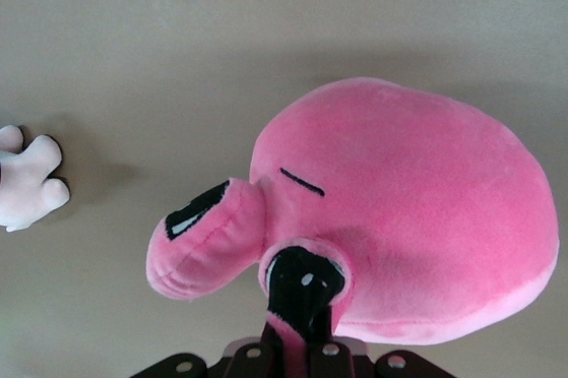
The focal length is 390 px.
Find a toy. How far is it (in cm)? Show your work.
Pixel: (393, 207)
Edges: (261, 132), (451, 339)
Size in the image = √((451 − 261)² + (339 − 132)²) = 281 px
Physical size ≈ 12.7 cm
Distance from the camera = focal length × physical size / size in the image = 390 × 12.7 / 281 = 17.6 cm
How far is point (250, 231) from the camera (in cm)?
16.9
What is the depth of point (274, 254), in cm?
14.4
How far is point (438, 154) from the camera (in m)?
0.17
